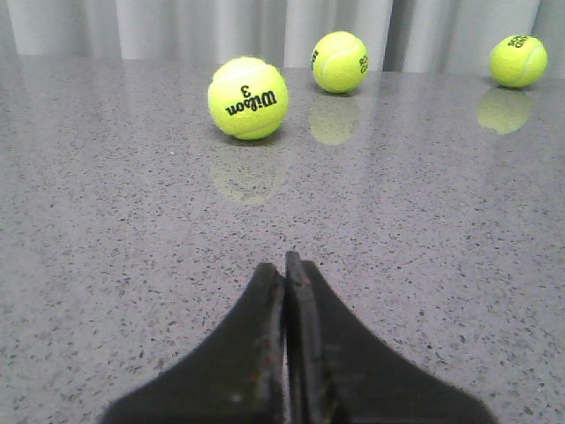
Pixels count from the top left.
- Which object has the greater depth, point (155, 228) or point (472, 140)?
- point (472, 140)
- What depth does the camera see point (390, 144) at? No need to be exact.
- 380 mm
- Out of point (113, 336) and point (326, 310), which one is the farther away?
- point (113, 336)
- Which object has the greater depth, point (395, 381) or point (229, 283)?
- point (229, 283)
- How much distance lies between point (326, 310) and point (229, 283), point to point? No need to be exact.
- 128 mm
